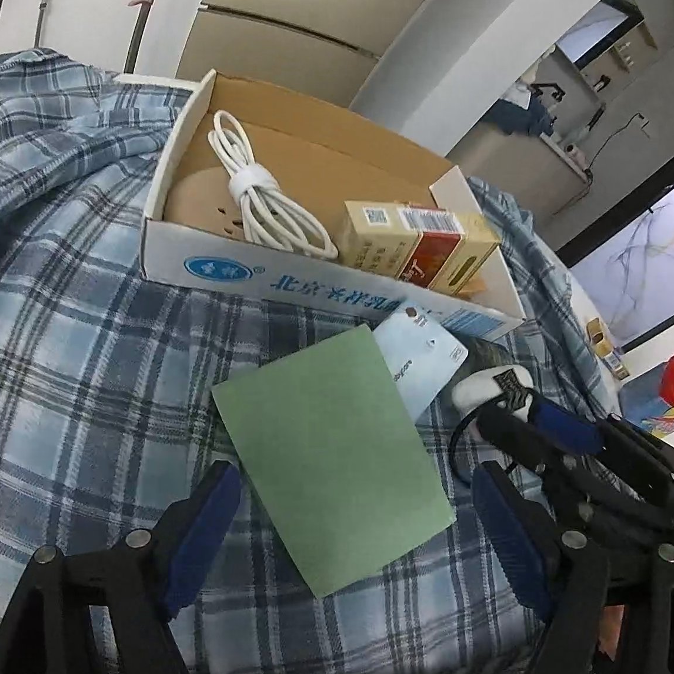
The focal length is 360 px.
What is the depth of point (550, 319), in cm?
31.7
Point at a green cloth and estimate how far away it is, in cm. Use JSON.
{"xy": [341, 471], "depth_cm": 13.6}
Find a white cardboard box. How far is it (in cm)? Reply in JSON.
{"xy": [184, 256], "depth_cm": 13.7}
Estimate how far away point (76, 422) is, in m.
0.108
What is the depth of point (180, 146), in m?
0.158
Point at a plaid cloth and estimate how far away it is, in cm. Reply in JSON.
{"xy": [50, 407], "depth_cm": 10.4}
